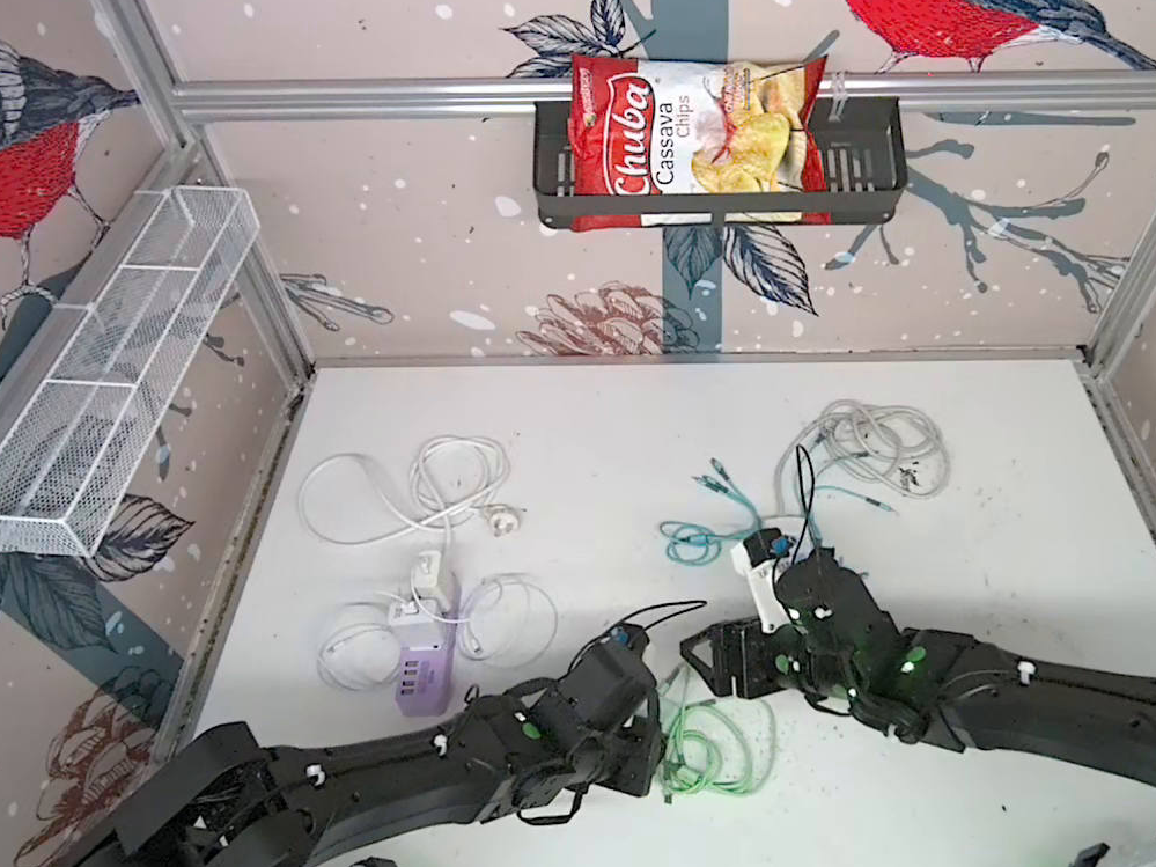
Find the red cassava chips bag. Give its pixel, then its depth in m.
(638, 125), 0.908 m
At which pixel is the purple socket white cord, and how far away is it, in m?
(458, 480), 1.103 m
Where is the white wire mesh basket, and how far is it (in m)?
(60, 463), 0.727 m
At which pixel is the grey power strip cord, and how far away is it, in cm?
(899, 448), 113.2 cm
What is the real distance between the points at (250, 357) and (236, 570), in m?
0.302
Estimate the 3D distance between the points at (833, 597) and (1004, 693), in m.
0.135
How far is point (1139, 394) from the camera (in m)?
1.218
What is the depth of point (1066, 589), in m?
0.999
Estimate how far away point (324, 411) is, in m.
1.213
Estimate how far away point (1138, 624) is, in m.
0.972
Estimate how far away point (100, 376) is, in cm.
79.6
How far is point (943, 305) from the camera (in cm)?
124.9
